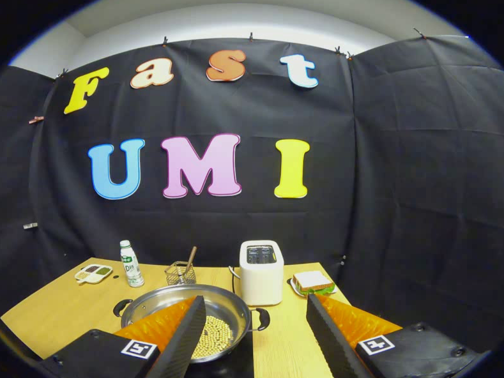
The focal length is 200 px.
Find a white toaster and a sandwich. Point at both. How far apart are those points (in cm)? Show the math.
White toaster: pixel (259, 258), depth: about 61.3 cm
Sandwich: pixel (313, 283), depth: about 59.4 cm
Gap across the image: about 19.9 cm
Depth gap = 61.3 - 59.4 = 1.9 cm
Straight-line distance = sqrt(gap across the image^2 + depth gap^2) = sqrt(19.9^2 + 1.9^2) = 20.0 cm
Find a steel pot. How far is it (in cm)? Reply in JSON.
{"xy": [225, 306], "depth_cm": 44.8}
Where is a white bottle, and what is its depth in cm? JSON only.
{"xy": [128, 256], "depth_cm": 62.1}
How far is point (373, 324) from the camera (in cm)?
7.9
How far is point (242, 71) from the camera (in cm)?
86.4
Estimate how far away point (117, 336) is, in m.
0.063
